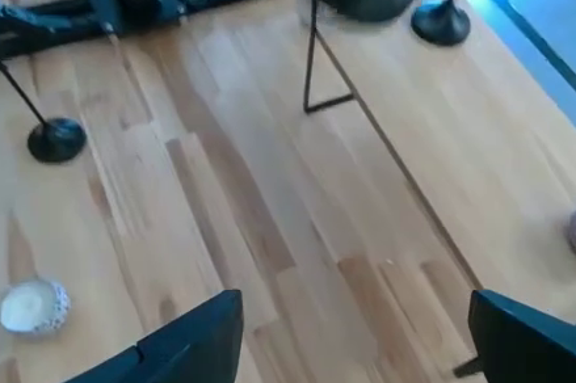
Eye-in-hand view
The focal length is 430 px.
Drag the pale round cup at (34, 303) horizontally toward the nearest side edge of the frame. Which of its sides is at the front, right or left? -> Left.
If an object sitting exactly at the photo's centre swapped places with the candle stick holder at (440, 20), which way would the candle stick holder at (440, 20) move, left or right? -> Left.
